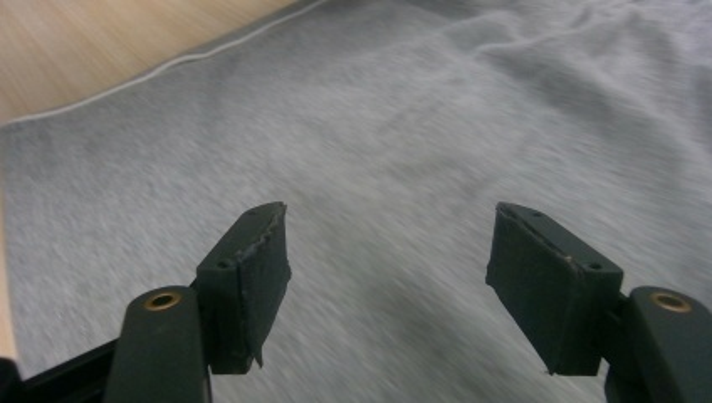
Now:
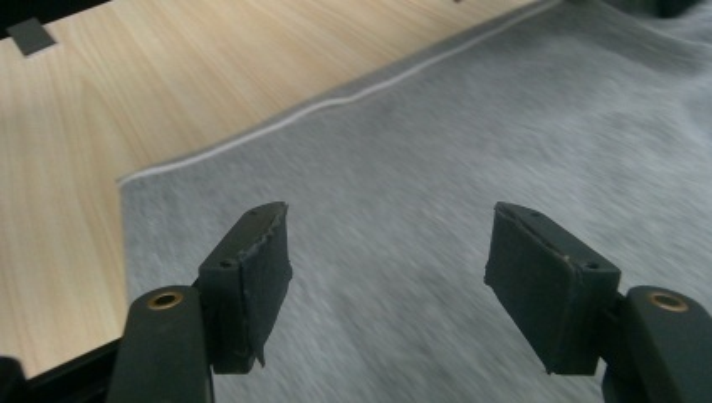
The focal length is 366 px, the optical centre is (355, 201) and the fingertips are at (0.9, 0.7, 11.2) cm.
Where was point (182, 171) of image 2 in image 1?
[57, 117]
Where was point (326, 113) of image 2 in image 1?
[185, 67]
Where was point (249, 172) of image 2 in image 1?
[115, 113]
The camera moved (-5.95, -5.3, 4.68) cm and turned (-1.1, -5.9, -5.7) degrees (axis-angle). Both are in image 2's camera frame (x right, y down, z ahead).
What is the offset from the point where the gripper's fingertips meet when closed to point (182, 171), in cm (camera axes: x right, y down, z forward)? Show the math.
Match in image 1: (57, 117)
Lens distortion: small
With the camera's turn undone = (57, 117) rotated by (1.1, 5.9, 5.7) degrees = (123, 90)
Parallax in y = 90 - 171 = -81 px
Pixels from centre = 90 - 201 = -111 px
Depth = (focal length × move down - pixels from centre × move ahead) / parallax = (366 × (-5.3) - (-111) × 4.68) / (-81) = (-1939.8 - (-519.48)) / (-81) = -1420.32 / (-81) = 17.5 cm
Right of the camera = (x - centre x) × depth / focal length = (182 - 355) × 17.5 / 366 = -8.3 cm
Down from the camera = (y - centre y) × depth / focal length = (171 - 201) × 17.5 / 366 = -1.4 cm
From the fingertips = (right, down, depth) - fingertips = (-8.3, -1.4, 17.5) - (0.9, 0.7, 11.2) = (-9.2, -2.1, 6.3) cm
Between the fingers? no
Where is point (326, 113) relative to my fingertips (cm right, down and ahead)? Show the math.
Match in image 1: (185, 67)
Lens distortion: small
With the camera's turn undone = (185, 67) rotated by (1.1, 5.9, 5.7) degrees = (242, 50)
Parallax in x = 242 - 326 = -84 px
Pixels from centre = 242 - 355 = -113 px
Depth = (focal length × move right - pixels from centre × move ahead) / parallax = (366 × (-5.95) - (-113) × 4.68) / (-84) = (-2177.7 - (-528.84)) / (-84) = -1648.86 / (-84) = 19.6 cm
Right of the camera = (x - centre x) × depth / focal length = (326 - 355) × 19.6 / 366 = -1.6 cm
Down from the camera = (y - centre y) × depth / focal length = (113 - 201) × 19.6 / 366 = -4.7 cm
From the fingertips = (right, down, depth) - fingertips = (-1.6, -4.7, 19.6) - (0.9, 0.7, 11.2) = (-2.5, -5.4, 8.4) cm
Between the fingers? no
